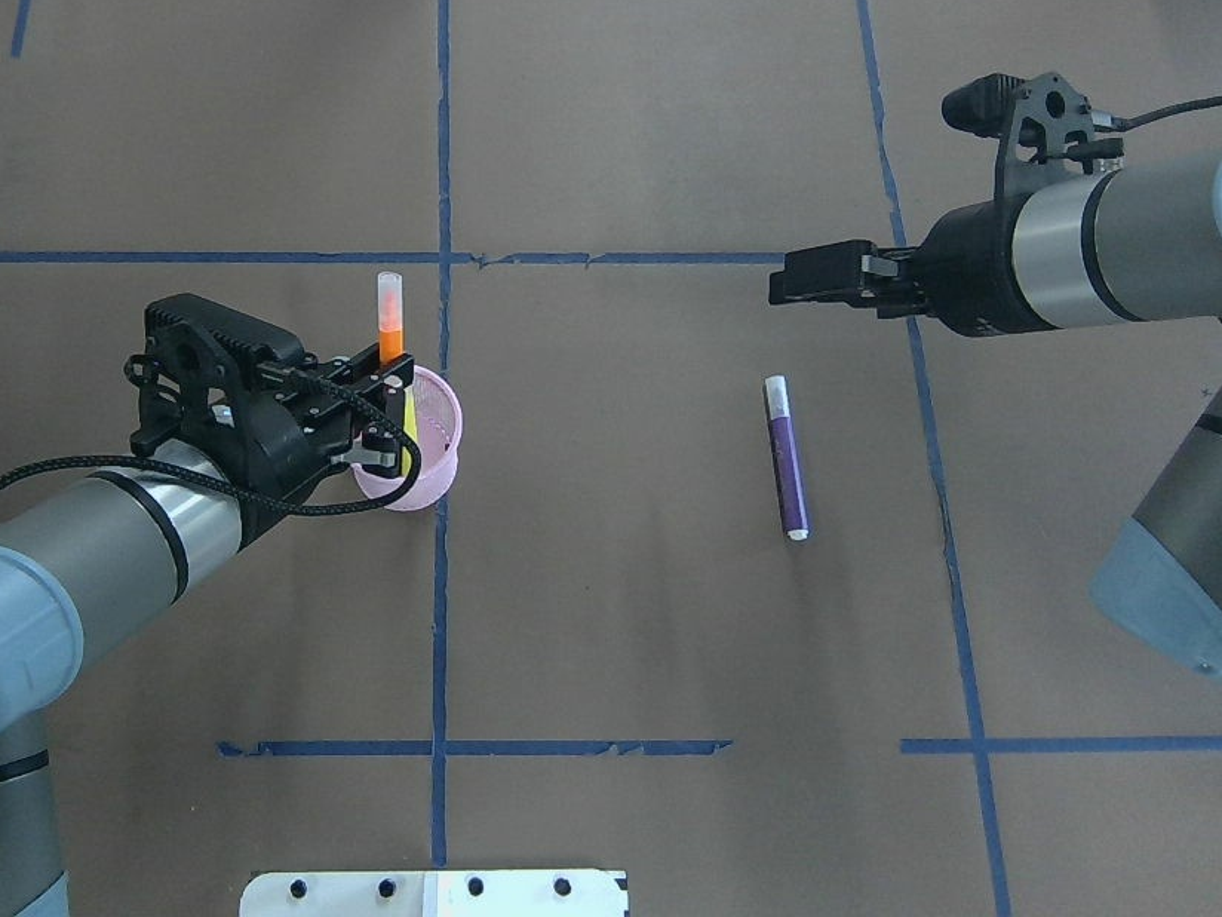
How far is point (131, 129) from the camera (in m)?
0.94
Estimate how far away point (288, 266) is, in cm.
89.4
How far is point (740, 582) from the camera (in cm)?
80.0
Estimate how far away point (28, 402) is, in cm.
84.9
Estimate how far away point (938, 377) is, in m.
0.86
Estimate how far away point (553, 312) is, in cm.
88.8
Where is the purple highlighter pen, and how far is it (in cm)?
(783, 441), 83.3 cm
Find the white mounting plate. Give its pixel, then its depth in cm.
(269, 892), 71.1 cm
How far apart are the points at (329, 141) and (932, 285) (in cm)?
55.1
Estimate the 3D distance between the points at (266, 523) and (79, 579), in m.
0.12
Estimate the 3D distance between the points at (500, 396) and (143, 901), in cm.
45.1
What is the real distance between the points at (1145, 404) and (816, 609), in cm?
33.7
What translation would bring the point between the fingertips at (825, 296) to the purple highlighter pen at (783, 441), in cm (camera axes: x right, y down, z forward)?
1.2, 10.6, 13.0
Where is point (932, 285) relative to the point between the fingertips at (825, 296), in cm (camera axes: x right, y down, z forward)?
1.5, 0.5, -12.8
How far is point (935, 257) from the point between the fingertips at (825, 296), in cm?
13.3
